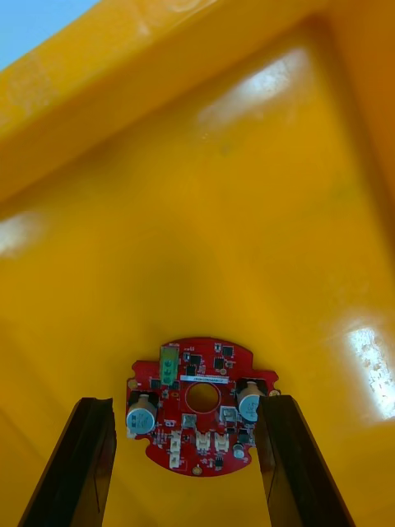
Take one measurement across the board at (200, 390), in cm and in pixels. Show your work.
True size: about 8.4 cm
Opposite edges: (168, 468), (222, 340)
Apparent size = sqrt((222 - 168)^2 + (468 - 340)^2) = 139 px
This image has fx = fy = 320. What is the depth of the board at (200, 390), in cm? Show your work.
Depth = focal length * true size / apparent size = 320 * 8.4 / 139 = 19.3 cm
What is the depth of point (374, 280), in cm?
17.5
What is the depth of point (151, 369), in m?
0.191
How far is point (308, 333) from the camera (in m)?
0.185
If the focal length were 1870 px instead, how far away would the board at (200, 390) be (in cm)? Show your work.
Depth = focal length * true size / apparent size = 1870 * 8.4 / 139 = 113.0 cm
